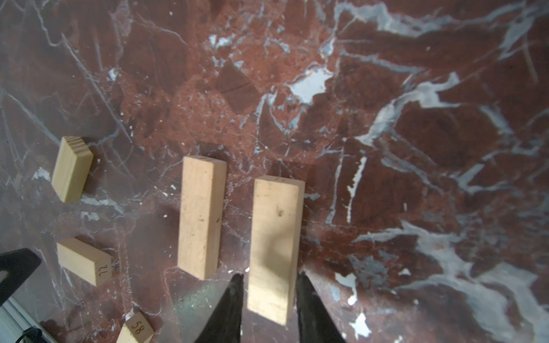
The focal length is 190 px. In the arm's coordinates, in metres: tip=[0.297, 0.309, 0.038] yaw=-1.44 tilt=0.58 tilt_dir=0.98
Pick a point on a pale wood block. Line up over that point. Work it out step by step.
Pale wood block: at (75, 156)
Spot straight below the gripper: (275, 269)
Error right in the image ≈ -0.201 m
Error up in the image ≈ 0.056 m
Image right, in the arm's axes = (cos(yaw), sin(yaw)) = (cos(-1.44), sin(-1.44)) = (0.130, -0.991)
Image up, in the arm's axes = (-sin(yaw), cos(yaw)) = (0.991, 0.130)
Move = error right * image right + error up * image up = -0.201 * (0.130, -0.991) + 0.056 * (0.991, 0.130) = (0.029, 0.206) m
Goal = tip + move = (0.297, 0.309) + (0.029, 0.206) = (0.326, 0.515) m
Length of the move = sqrt(0.029^2 + 0.206^2) = 0.208 m
Lined up to begin with (within 0.02 m)? 0.208 >= 0.02, so no
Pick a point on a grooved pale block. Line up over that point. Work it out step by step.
Grooved pale block: at (136, 332)
Spot straight below the gripper: (275, 269)
Error right in the image ≈ -0.135 m
Error up in the image ≈ -0.092 m
Image right, in the arm's axes = (cos(yaw), sin(yaw)) = (cos(-1.44), sin(-1.44)) = (0.130, -0.991)
Image up, in the arm's axes = (-sin(yaw), cos(yaw)) = (0.991, 0.130)
Move = error right * image right + error up * image up = -0.135 * (0.130, -0.991) + (-0.092) * (0.991, 0.130) = (-0.109, 0.122) m
Goal = tip + move = (0.297, 0.309) + (-0.109, 0.122) = (0.188, 0.431) m
Length of the move = sqrt((-0.109)^2 + 0.122^2) = 0.164 m
Lined up to begin with (within 0.02 m)? 0.164 >= 0.02, so no
